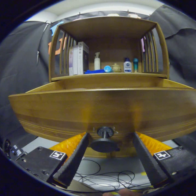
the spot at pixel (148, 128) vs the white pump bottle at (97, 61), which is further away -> white pump bottle at (97, 61)
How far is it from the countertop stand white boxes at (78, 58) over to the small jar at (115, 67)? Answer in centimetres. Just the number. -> 25.9
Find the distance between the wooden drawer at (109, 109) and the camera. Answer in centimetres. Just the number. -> 12.4
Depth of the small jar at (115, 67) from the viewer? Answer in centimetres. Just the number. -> 56.3
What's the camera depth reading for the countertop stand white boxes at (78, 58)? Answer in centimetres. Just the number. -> 47.5
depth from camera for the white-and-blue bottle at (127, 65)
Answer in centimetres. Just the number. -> 56.7
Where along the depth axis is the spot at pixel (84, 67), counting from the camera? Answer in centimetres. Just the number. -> 54.1
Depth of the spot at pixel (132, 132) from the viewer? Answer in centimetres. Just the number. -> 13.4
